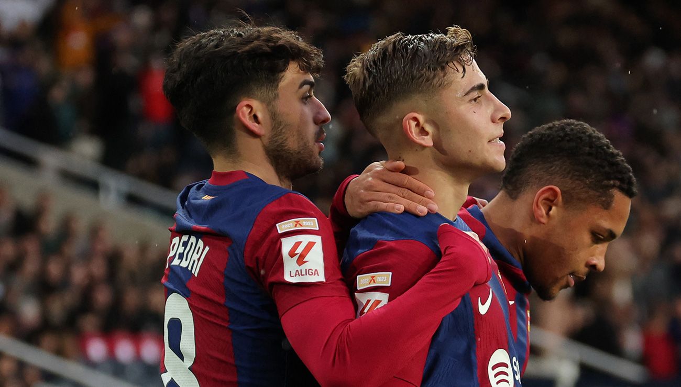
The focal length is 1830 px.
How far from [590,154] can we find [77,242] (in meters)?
14.0

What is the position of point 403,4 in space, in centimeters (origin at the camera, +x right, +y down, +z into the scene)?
(87, -261, 2544)

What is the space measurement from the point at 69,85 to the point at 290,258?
18.7 metres

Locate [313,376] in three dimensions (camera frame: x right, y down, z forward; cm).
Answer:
(-8, 54, 545)

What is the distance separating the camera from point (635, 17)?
87.3ft

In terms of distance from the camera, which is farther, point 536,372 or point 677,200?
point 677,200

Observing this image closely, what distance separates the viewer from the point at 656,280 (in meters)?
19.4

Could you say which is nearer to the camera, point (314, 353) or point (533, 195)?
point (314, 353)

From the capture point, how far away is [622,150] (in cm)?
2244

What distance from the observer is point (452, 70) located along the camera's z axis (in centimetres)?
541

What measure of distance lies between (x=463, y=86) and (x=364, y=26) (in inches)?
784

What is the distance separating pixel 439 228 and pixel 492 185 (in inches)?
589

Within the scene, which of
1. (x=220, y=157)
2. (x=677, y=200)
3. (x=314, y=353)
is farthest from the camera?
(x=677, y=200)

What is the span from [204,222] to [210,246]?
11 centimetres

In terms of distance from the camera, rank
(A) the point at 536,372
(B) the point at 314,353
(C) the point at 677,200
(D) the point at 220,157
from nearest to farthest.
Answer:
(B) the point at 314,353, (D) the point at 220,157, (A) the point at 536,372, (C) the point at 677,200

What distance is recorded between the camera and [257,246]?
5.10 m

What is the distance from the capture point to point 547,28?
26.0 metres

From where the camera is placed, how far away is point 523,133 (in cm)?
2234

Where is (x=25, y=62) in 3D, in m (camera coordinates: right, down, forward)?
(-3.98, -1.66, 23.19)

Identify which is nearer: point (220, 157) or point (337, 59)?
point (220, 157)

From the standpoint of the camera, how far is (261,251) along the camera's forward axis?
5.07 meters

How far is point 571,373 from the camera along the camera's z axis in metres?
17.4

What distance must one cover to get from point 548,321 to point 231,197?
13089 millimetres
